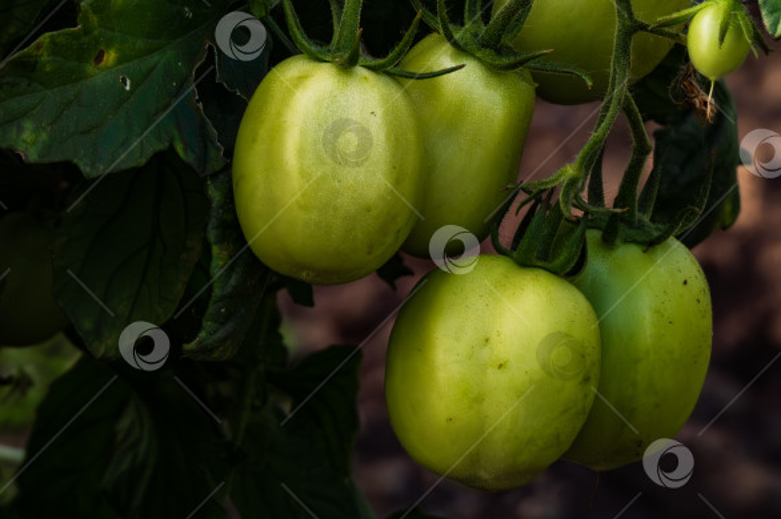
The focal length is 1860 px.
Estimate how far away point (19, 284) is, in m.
0.626
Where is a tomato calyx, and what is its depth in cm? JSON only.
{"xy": [356, 48], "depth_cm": 49.2}
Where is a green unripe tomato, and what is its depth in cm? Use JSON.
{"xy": [491, 370], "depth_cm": 50.0}
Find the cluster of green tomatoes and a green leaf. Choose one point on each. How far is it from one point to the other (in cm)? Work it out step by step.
Cluster of green tomatoes: at (453, 178), depth ≈ 51.1 cm
Green leaf: at (129, 249), depth ≈ 55.1 cm
Offset across the image ≈ 10.0 cm
Depth offset = 55.1 - 51.1 = 4.0 cm
Total distance = √(offset across the image² + depth offset²) = √(10.0² + 4.0²) = 10.8 cm
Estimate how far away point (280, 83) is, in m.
0.491
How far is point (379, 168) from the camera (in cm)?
48.4
